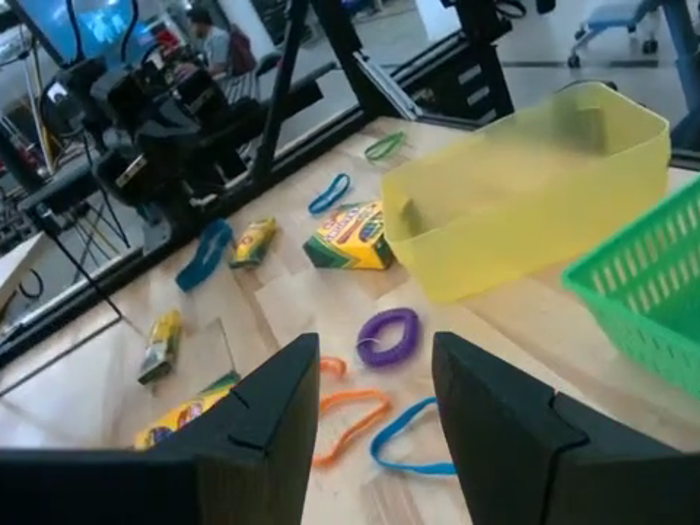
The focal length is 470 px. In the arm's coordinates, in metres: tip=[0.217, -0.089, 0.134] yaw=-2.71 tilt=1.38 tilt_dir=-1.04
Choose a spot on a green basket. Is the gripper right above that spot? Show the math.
Green basket: at (686, 285)
Going straight down, the gripper lands: below the image
Offset right in the image ≈ 0.129 m
Offset up in the image ≈ 0.130 m
Image right, in the arm's axes = (cos(yaw), sin(yaw)) = (cos(-2.71), sin(-2.71)) = (-0.908, -0.418)
Image up, in the arm's axes = (-sin(yaw), cos(yaw)) = (0.418, -0.908)
Move = offset right × image right + offset up × image up = 0.129 × (-0.908, -0.418) + 0.130 × (0.418, -0.908) = (-0.063, -0.172) m
Goal = tip + move = (0.217, -0.089) + (-0.063, -0.172) = (0.154, -0.261) m
Length of the move = √((-0.063)² + (-0.172)²) = 0.183 m
Lined up (within 0.02 m)? 0.183 ≥ 0.02, so no
